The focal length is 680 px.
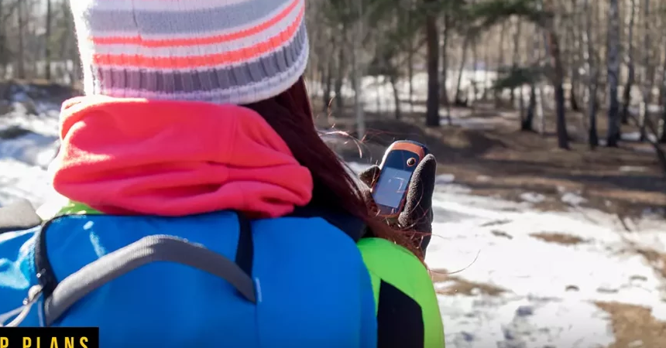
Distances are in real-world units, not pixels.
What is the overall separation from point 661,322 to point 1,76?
28.9ft

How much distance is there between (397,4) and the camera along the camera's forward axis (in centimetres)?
780

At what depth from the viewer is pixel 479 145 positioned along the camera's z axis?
803 centimetres

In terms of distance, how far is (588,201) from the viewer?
538 centimetres

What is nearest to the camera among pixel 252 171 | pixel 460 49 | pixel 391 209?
pixel 252 171

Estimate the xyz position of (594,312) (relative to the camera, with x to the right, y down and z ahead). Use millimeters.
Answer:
(1139, 606, 2986)

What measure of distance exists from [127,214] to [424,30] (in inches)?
338

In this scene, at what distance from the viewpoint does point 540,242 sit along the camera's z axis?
13.3ft

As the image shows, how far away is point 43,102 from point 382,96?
5.40 meters

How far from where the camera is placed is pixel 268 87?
1.73 feet

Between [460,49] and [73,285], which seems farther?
[460,49]

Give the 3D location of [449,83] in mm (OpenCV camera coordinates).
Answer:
(2063, -1598, 12128)

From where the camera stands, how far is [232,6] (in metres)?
0.51

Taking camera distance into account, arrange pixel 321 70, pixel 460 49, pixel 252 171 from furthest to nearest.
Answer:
pixel 460 49 > pixel 321 70 > pixel 252 171

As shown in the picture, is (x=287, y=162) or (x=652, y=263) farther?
(x=652, y=263)

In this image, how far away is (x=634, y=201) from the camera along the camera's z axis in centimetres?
544

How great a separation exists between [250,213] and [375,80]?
28.7ft

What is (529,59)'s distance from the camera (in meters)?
10.4

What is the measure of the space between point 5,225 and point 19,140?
5.01 m

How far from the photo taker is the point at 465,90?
11111mm

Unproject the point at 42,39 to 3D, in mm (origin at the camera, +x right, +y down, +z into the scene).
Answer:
(-4880, -2256, 11298)

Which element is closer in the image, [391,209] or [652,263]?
[391,209]

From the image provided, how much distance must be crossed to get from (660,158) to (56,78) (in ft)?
25.4
